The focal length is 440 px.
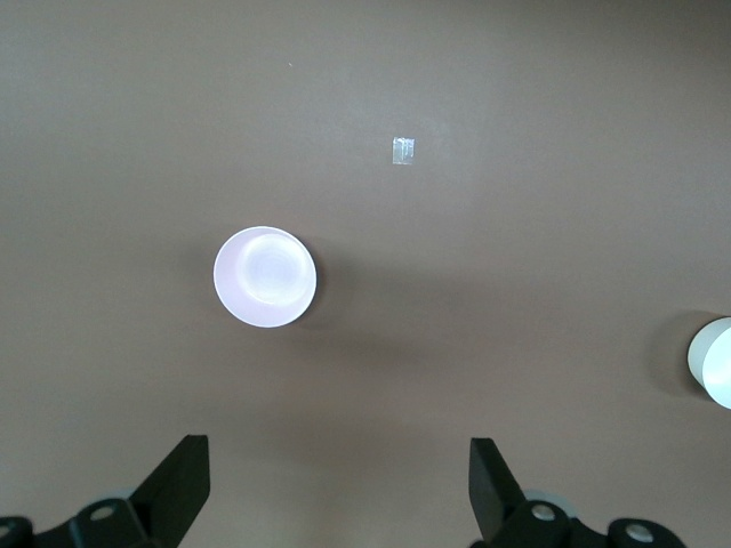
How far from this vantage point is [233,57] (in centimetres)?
50.2

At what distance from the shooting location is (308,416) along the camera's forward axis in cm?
60.5

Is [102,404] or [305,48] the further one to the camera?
[102,404]

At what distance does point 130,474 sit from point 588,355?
2.168ft

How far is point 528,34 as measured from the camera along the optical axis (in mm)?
493

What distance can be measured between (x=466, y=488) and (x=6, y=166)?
73.1 cm

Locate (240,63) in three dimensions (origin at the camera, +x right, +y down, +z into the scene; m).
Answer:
(-0.147, -0.247, 0.503)

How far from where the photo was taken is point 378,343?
58.1 cm

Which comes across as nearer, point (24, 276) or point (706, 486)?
point (24, 276)

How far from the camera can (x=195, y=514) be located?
0.14 m

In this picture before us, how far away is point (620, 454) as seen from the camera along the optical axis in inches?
24.20

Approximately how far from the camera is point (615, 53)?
496mm

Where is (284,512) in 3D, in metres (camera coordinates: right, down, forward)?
(-0.123, 0.340, 0.642)

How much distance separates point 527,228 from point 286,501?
0.51 m

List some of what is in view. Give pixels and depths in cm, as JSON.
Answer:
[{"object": "white bowl", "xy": [714, 363], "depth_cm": 54.4}, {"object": "pink bowl", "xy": [265, 277], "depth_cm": 55.7}]

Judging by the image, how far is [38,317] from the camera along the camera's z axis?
578mm

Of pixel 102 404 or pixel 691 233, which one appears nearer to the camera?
pixel 691 233

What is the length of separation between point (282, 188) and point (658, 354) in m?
0.53
